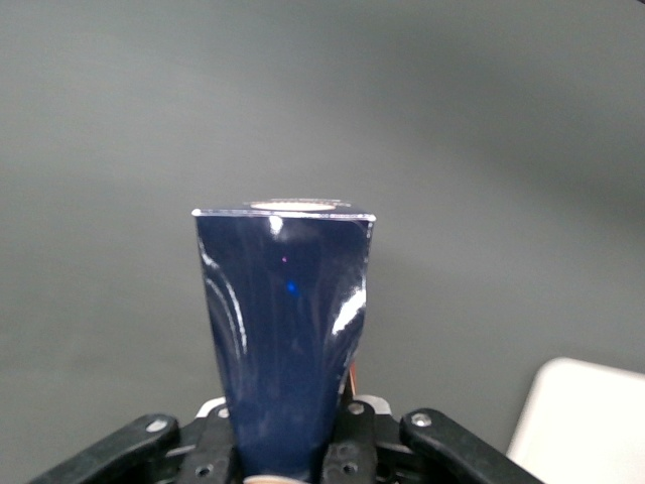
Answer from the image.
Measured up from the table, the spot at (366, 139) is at 0 millimeters.
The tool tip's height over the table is 215 millimeters.
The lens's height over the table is 367 millimeters.
